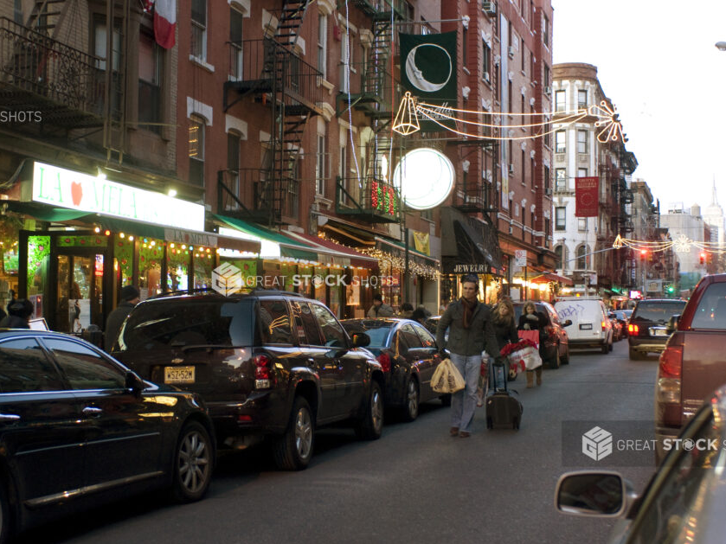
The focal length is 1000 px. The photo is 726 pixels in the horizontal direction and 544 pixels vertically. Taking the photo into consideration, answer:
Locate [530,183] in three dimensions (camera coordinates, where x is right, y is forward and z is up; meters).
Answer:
(10.02, 60.03, 5.27)

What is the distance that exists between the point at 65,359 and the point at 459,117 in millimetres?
37041

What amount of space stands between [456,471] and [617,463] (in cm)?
172

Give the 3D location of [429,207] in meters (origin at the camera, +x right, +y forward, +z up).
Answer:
(2.19, 32.91, 2.14)

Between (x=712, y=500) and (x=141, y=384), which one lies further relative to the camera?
(x=141, y=384)

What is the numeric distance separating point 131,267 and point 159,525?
12.3m

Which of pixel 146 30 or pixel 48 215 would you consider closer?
pixel 48 215

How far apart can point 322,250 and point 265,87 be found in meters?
4.07

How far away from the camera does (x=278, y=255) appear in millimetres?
20106

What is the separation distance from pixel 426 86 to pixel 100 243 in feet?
49.2

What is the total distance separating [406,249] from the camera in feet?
92.3

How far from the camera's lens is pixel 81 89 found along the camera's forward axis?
55.4ft

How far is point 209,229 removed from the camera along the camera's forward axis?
22013 mm

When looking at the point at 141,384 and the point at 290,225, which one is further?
the point at 290,225

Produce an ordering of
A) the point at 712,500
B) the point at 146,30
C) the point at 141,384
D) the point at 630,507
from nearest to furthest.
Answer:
the point at 712,500 < the point at 630,507 < the point at 141,384 < the point at 146,30

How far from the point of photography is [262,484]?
9.29 m

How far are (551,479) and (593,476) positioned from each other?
247 inches

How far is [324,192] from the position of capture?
29169mm

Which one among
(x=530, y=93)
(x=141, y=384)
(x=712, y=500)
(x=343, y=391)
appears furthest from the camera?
(x=530, y=93)

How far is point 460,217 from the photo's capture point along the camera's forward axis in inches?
1683

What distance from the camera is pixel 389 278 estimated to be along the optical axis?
1326 inches

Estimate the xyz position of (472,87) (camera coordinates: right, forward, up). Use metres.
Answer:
(4.78, 44.07, 8.10)

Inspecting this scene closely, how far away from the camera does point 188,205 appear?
20242 mm
